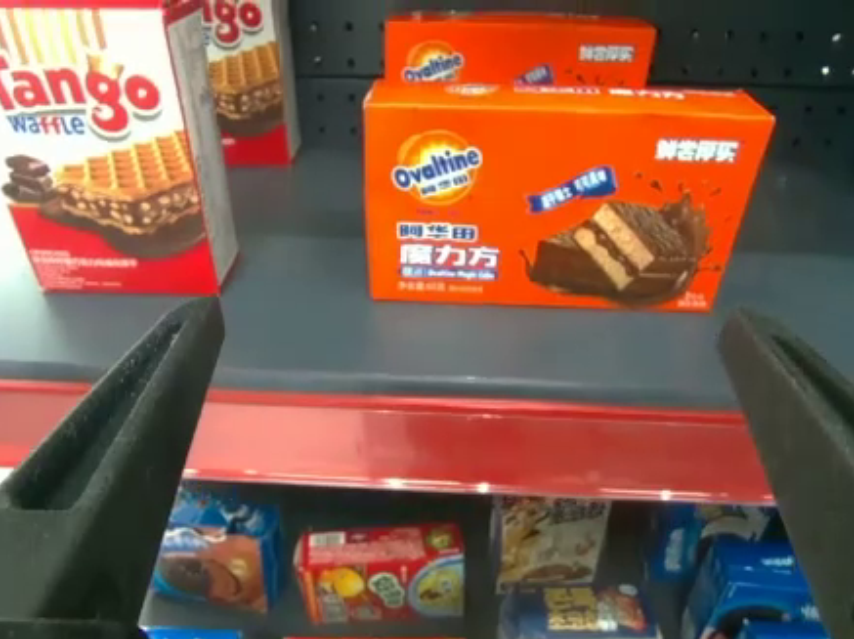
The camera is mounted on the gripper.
At its longest, the orange box at (557, 194) measures roughly seventeen centimetres.
The breadth of the orange box at (557, 194) is about ten centimetres.
